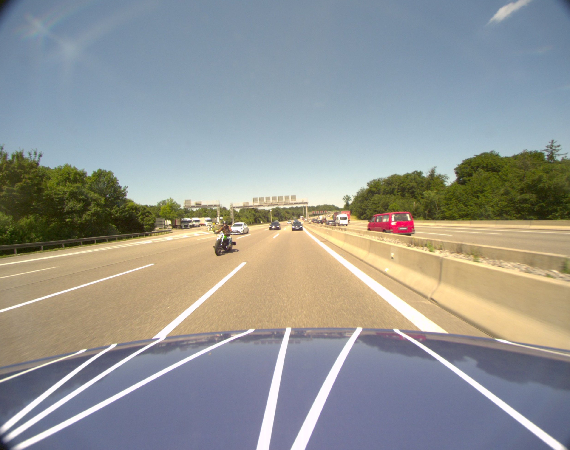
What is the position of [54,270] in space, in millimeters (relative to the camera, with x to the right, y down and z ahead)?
(-8943, 1767, 8284)

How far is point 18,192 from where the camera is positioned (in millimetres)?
20293

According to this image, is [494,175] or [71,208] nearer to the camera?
[71,208]

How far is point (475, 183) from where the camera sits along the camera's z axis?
68163 millimetres

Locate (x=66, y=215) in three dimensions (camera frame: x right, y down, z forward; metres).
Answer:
(-27.12, -1.13, 26.47)

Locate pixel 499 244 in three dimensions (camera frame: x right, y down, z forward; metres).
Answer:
(11.67, 1.08, 11.15)

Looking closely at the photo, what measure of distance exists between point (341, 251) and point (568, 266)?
7.29 m

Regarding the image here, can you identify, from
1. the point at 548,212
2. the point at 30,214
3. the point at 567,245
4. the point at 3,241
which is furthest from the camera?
the point at 548,212

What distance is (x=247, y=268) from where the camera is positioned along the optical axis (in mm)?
7596

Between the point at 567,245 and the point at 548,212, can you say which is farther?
the point at 548,212

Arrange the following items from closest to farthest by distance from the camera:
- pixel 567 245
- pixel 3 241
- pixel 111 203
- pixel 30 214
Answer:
pixel 567 245
pixel 3 241
pixel 30 214
pixel 111 203

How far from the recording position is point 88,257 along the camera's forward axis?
11615mm

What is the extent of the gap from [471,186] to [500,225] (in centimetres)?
6243

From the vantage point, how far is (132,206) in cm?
4263

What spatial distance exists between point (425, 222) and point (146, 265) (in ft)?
48.8

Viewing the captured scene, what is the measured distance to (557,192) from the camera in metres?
46.4

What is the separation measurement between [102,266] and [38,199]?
22793 millimetres

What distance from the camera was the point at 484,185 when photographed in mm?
63872

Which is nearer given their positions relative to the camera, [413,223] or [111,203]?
[413,223]

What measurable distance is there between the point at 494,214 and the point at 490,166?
28391 millimetres

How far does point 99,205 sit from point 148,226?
11509 millimetres

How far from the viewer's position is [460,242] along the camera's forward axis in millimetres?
12709

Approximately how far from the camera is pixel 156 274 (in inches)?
280
